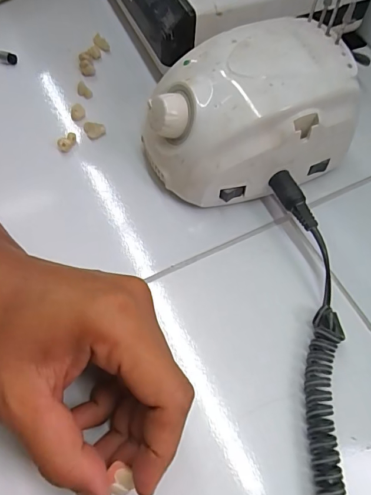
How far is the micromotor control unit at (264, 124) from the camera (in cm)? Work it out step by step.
Opposite edges: (143, 122), (357, 122)
Real size ≈ 15.4 cm
Size in the image = 357 - 143 = 214 px
Focal length ≈ 390 px
Distance = focal length · real size / size in the image = 390 · 15.4 / 214 = 28.1 cm
